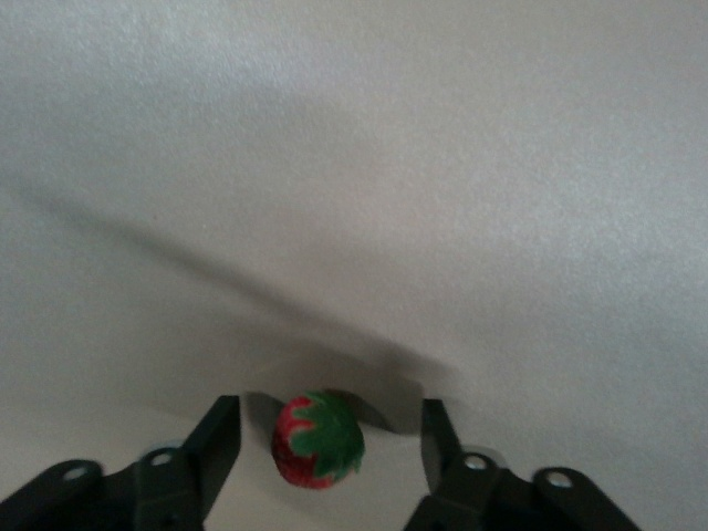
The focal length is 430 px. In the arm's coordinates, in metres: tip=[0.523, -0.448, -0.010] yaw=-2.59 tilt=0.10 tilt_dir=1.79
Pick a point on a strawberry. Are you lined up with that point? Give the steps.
Strawberry: pixel (319, 441)
Where the gripper would land: (330, 432)
Gap right in the image ≈ -0.001 m
Gap up in the image ≈ 0.012 m (measured in the arm's xy plane; from this camera angle, the point appears below the landing spot)
Image right, in the arm's axes = (cos(yaw), sin(yaw)) = (cos(-2.59), sin(-2.59)) = (-0.852, -0.524)
Image up, in the arm's axes = (-sin(yaw), cos(yaw)) = (0.524, -0.852)
Move = gap right × image right + gap up × image up = -0.001 × (-0.852, -0.524) + 0.012 × (0.524, -0.852) = (0.007, -0.010) m
Goal = tip + move = (0.523, -0.448) + (0.007, -0.010) = (0.530, -0.458) m
Distance to move = √(0.007² + (-0.010)²) = 0.012 m
Lined up (within 0.02 m)? 0.012 < 0.02, so yes
